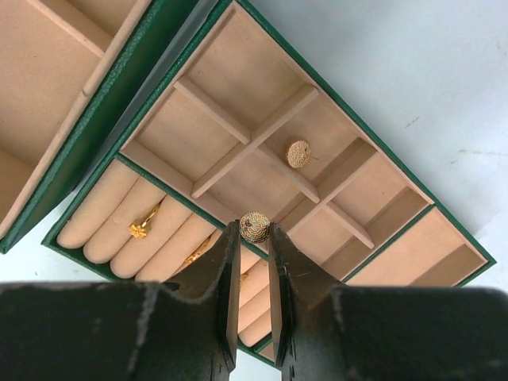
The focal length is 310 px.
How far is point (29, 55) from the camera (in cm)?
13.7
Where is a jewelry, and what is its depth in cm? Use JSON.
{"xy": [255, 224], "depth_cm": 14.3}
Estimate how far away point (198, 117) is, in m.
0.156
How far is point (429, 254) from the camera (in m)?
0.208
